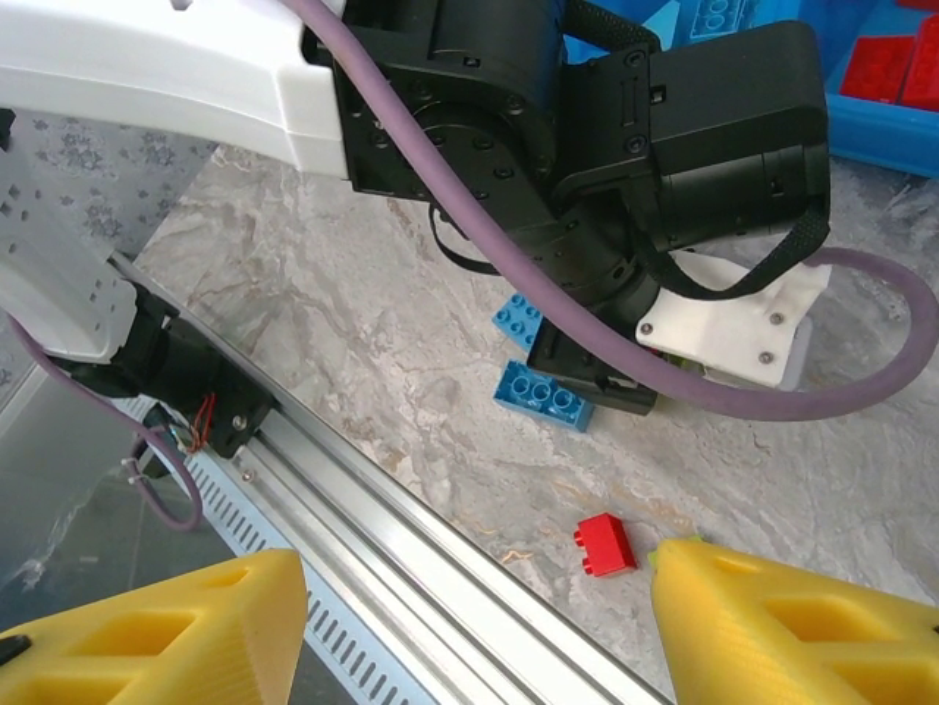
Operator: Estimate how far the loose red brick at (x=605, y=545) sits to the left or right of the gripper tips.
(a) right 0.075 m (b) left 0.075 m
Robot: (a)
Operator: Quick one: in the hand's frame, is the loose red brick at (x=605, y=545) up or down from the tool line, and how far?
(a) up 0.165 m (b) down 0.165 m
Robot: (b)
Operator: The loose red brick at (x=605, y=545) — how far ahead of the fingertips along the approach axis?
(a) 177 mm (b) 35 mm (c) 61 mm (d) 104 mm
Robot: (a)
